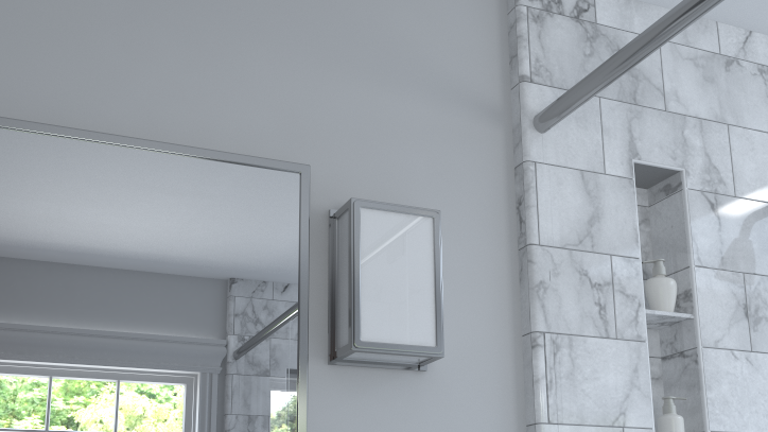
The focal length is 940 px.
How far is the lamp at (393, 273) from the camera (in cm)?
155.6
